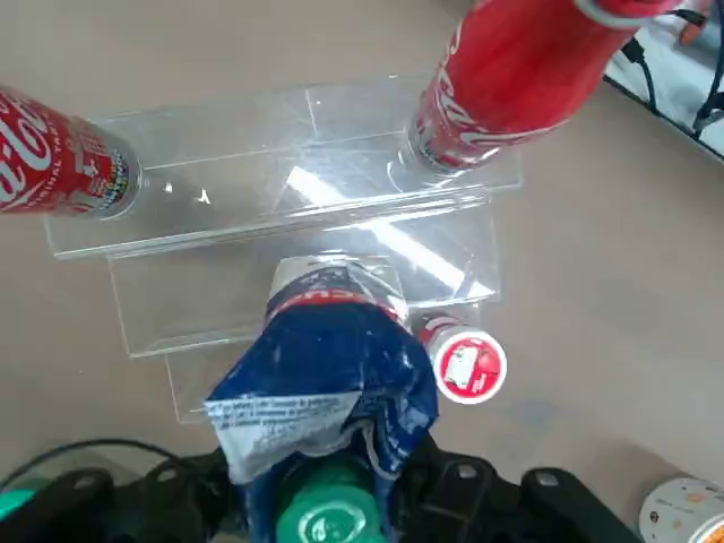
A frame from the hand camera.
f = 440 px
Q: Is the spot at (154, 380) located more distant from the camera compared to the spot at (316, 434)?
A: yes
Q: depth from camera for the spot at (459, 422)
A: 0.440 metres.
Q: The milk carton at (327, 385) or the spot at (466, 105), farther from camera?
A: I think the spot at (466, 105).
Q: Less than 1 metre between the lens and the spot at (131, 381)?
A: yes
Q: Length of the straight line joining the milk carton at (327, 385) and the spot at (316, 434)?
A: That's roughly 0.014 metres.
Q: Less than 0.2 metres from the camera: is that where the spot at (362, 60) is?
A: no
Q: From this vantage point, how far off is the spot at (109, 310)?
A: The camera is 0.407 metres from the spot at (109, 310).
